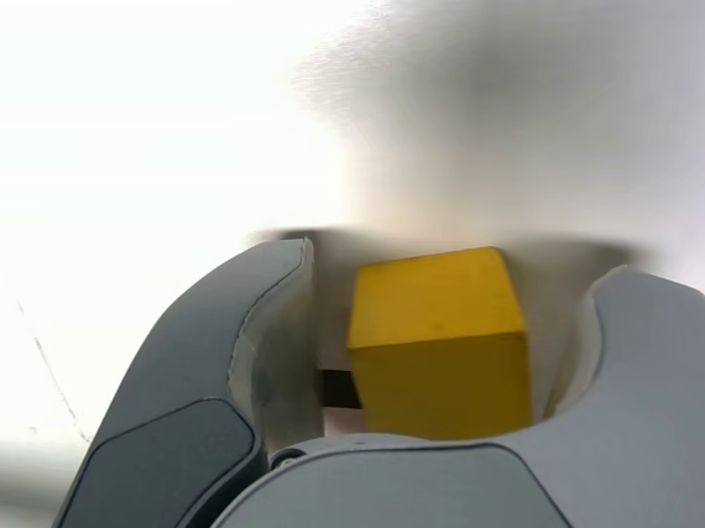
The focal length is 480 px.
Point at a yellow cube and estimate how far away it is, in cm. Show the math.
Pixel: (439, 344)
Opposite edges: (351, 360), (526, 336)
Apparent size = √((526 − 351)² + (360 − 336)²) = 177 px
Physical size ≈ 3.9 cm
Distance = focal length × physical size ÷ apparent size = 480 × 3.9 ÷ 177 = 10.6 cm
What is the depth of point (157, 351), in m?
0.09
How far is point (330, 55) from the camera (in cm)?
11.7
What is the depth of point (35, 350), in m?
0.19
